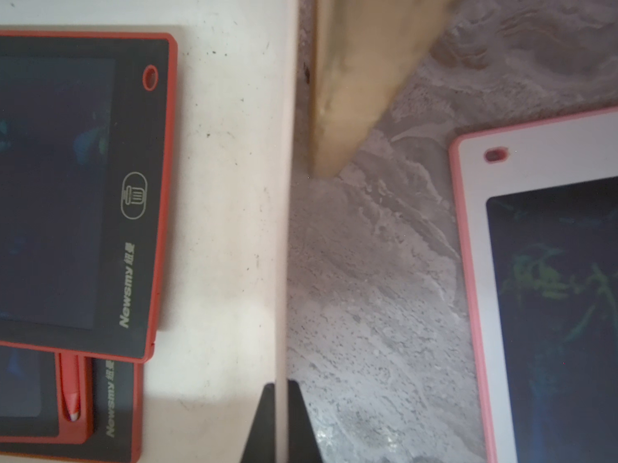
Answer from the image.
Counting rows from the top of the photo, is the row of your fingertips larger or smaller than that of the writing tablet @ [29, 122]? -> The row number is larger for the fingertips.
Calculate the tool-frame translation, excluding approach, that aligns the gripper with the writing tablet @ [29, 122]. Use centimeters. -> It's 11.6 centimeters to the left and 7.7 centimeters up.
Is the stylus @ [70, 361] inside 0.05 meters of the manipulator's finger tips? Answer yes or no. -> no
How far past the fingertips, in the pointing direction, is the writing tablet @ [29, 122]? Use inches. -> Close to 2.9 inches.
